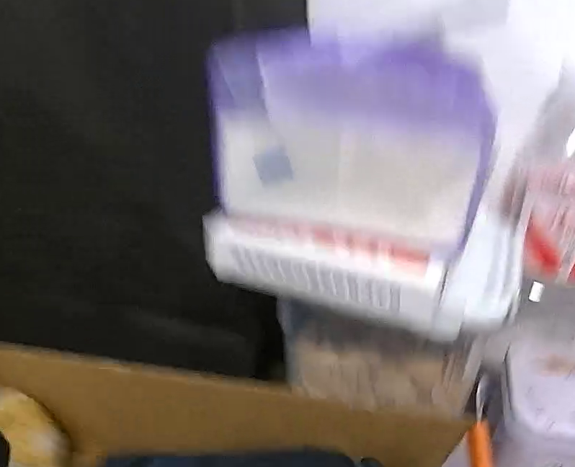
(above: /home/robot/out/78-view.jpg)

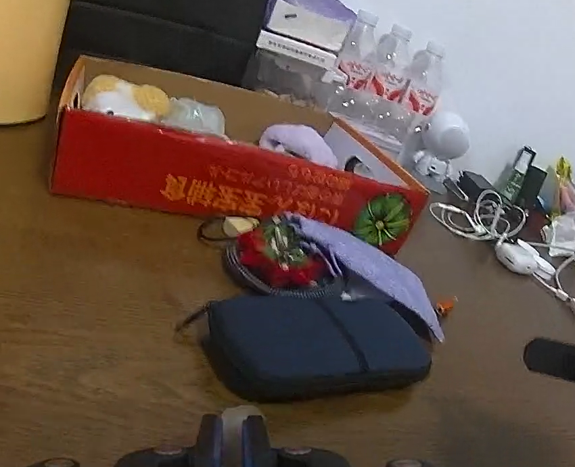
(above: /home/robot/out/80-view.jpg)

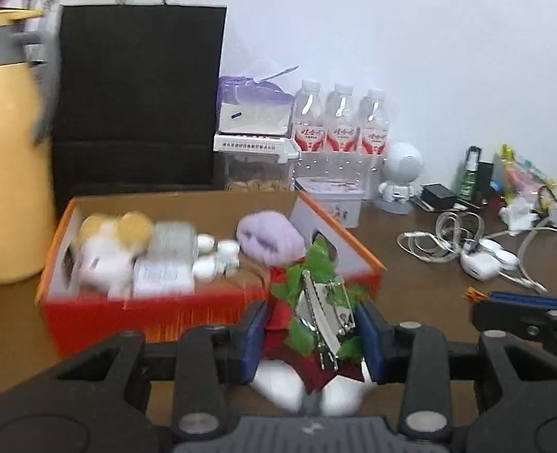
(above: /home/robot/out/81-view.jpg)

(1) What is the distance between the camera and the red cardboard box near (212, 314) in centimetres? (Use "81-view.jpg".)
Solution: about 33.0 cm
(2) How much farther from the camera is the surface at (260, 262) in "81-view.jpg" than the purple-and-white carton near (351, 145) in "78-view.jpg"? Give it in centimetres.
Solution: 30.2 cm
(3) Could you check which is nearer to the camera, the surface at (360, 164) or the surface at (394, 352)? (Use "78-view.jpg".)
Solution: the surface at (360, 164)
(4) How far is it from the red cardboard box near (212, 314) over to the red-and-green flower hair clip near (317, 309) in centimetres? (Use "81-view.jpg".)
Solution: about 21.1 cm
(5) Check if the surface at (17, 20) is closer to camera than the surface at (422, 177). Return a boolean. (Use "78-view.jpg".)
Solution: false
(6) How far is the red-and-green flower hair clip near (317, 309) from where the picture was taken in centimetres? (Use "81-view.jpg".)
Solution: about 13.7 cm
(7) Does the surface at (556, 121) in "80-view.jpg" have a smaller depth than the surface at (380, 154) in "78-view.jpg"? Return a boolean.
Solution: false
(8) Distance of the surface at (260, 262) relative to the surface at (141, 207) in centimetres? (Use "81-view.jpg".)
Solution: about 17.1 cm
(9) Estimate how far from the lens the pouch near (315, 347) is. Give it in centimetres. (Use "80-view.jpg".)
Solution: about 26.1 cm
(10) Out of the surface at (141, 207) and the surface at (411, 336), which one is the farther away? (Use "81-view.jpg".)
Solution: the surface at (141, 207)
